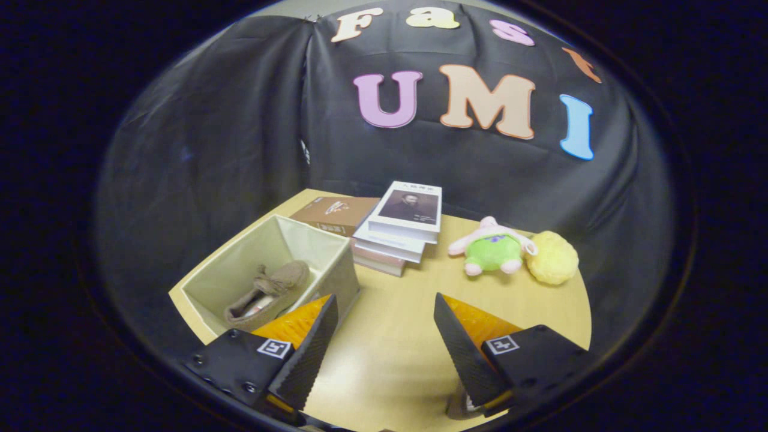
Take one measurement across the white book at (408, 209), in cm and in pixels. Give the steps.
Physical size ≈ 16.8 cm
Opposite edges: (378, 203), (440, 216)
Apparent size = √((440 − 378)² + (216 − 203)²) = 63 px
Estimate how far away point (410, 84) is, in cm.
59.3
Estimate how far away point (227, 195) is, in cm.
58.8
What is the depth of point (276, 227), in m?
0.366
